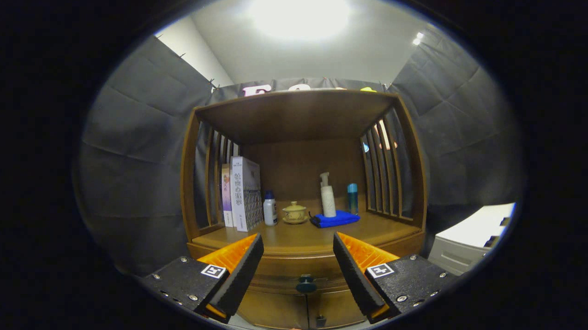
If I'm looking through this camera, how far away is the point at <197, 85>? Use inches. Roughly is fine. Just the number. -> 40
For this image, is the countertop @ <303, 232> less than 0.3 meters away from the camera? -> No
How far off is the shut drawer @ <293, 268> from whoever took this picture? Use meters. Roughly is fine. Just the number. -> 0.22
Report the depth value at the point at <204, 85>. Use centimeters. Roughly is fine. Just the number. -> 111
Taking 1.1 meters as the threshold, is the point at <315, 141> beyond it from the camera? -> No
